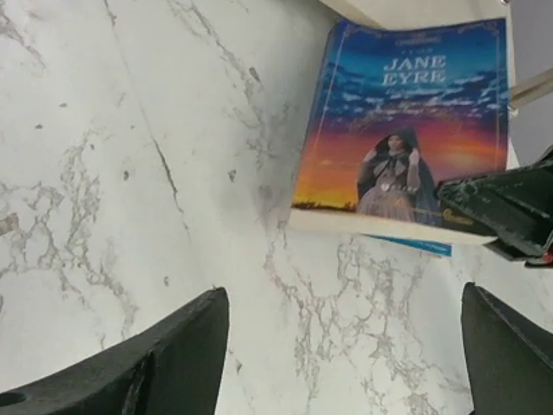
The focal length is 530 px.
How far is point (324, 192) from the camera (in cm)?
36.3
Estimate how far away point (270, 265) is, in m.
0.428
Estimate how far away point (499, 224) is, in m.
0.354
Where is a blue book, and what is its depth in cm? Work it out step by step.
Pixel: (410, 116)
Opposite edges: (313, 107), (507, 142)
Size in pixels = √((507 − 313)² + (142 − 107)²) = 197 px
Actual size ≈ 14.8 cm
Depth = focal length × actual size / size in pixels = 530 × 14.8 / 197 = 39.8 cm
